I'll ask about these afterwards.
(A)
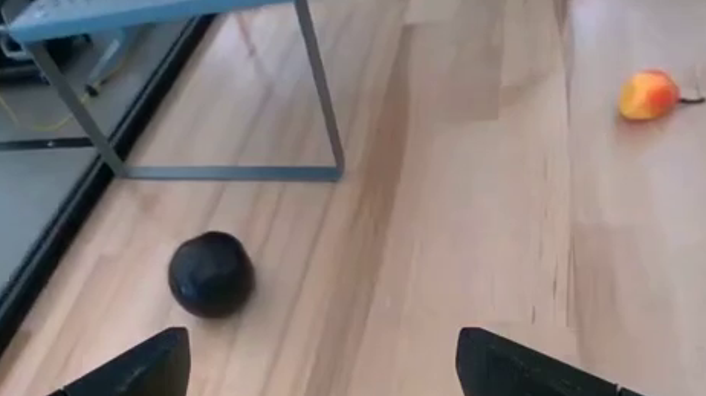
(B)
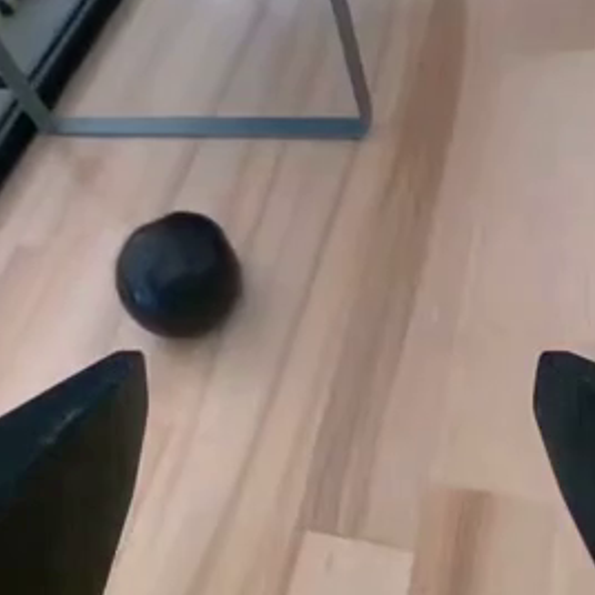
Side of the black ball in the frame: left.
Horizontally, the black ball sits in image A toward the left.
